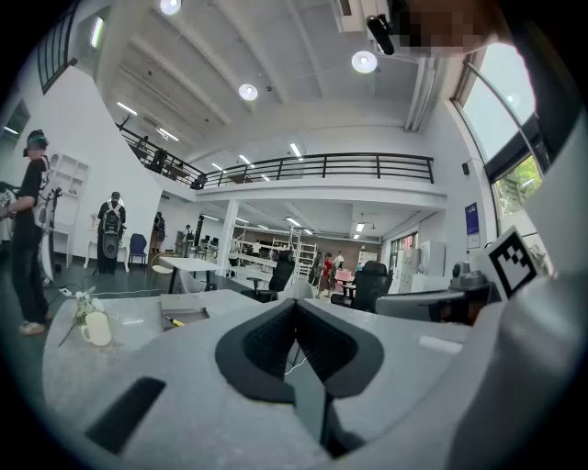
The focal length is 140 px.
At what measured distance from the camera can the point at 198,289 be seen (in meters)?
1.332

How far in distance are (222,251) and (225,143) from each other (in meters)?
5.256

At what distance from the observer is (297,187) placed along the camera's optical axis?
3363 millimetres

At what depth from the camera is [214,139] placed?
581.2 cm

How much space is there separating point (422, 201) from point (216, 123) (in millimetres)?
8408

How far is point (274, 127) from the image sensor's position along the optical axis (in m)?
4.710

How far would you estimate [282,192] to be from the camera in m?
3.515

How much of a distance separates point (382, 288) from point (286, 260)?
4.933ft

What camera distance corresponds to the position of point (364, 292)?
1.869m

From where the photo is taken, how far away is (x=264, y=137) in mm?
4881

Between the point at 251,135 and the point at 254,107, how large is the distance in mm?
1287

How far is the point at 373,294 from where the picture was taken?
70.01 inches

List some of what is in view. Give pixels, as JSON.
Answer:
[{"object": "screwdriver", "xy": [173, 321]}]

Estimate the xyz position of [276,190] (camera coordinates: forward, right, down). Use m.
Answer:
(3.600, -0.476, -1.121)

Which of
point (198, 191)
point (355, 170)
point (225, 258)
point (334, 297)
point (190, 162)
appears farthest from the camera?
point (190, 162)

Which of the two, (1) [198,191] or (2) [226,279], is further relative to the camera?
(1) [198,191]

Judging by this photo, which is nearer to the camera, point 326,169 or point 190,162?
point 326,169

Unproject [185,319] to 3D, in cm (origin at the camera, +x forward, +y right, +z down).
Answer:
(52.7, -55.1, 44.5)
